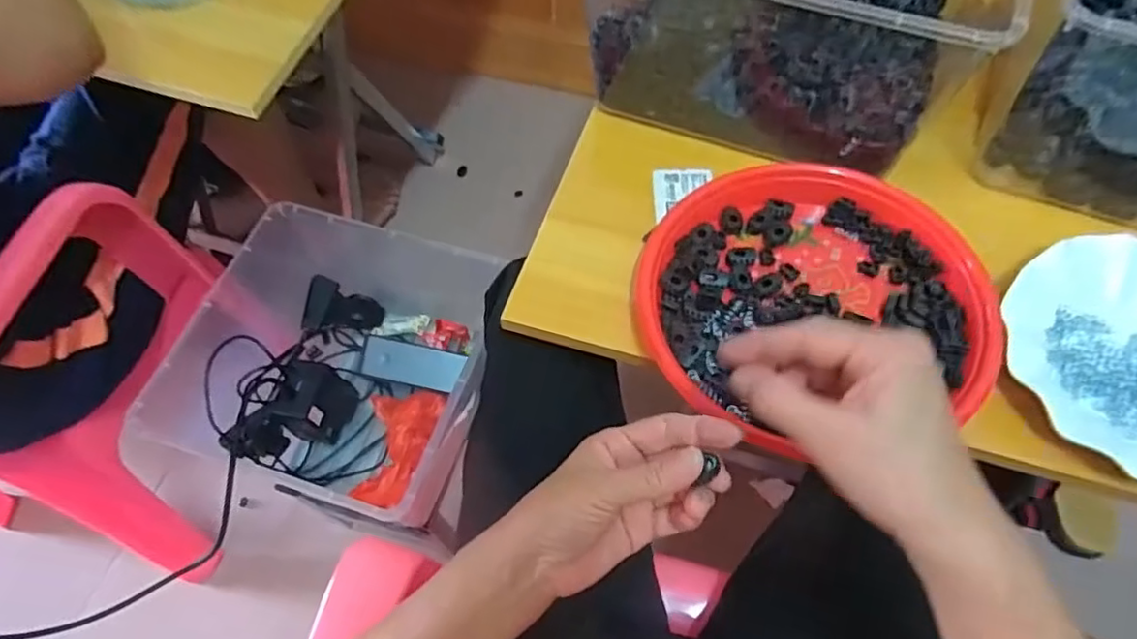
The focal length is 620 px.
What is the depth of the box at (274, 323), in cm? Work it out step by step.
Edge pixels: (163, 363), (458, 462)
Real size: about 35.4 cm
Size in pixels = sqrt((458 - 163)^2 + (462 - 363)^2) = 311 px
Distance = focal length * real size / size in pixels = 620 * 35.4 / 311 = 70.6 cm
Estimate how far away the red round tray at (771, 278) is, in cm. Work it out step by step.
Edge pixels: (631, 313), (1001, 313)
Real size: about 26.7 cm
Size in pixels = 1001 - 631 = 370 px
Distance = focal length * real size / size in pixels = 620 * 26.7 / 370 = 44.7 cm
